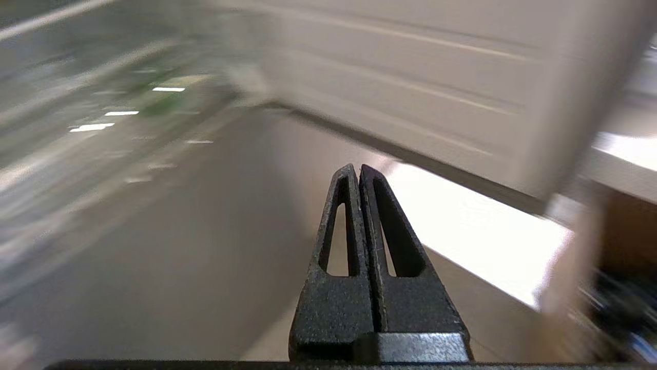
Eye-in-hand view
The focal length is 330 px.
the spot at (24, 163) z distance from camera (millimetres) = 497
